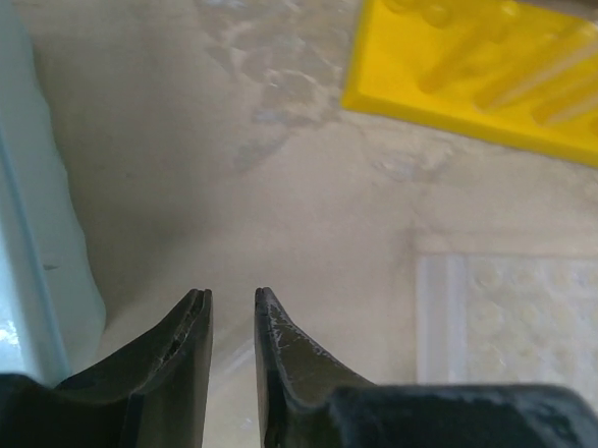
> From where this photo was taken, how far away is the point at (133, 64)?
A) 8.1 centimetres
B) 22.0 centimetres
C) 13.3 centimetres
B
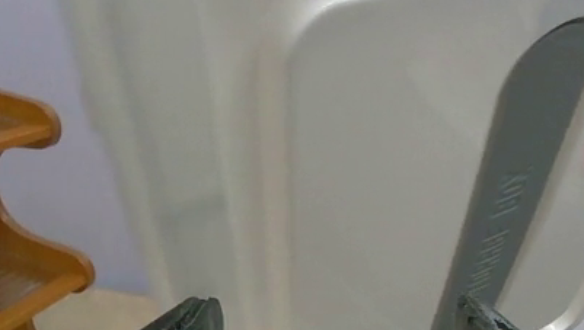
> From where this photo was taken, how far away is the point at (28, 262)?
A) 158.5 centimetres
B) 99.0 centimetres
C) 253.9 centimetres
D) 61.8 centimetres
D
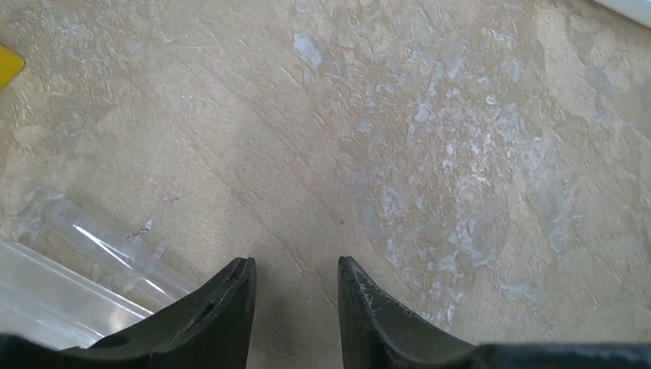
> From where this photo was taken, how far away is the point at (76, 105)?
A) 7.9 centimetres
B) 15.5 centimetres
B
